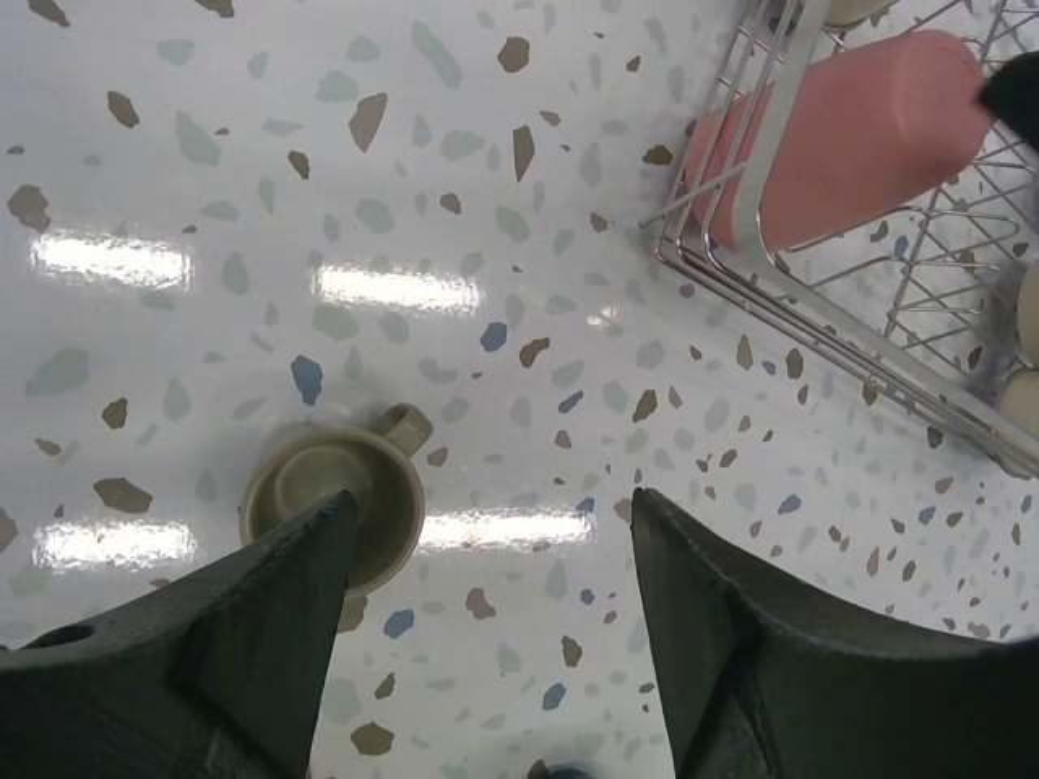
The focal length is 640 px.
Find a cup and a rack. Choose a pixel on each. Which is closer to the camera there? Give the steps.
Cup: at (359, 461), depth ≈ 27.7 cm
Rack: at (918, 320), depth ≈ 43.0 cm
Compare the depths: 27.7 < 43.0
Answer: cup
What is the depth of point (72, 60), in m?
0.233
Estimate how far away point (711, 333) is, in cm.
36.1
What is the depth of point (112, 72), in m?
0.238
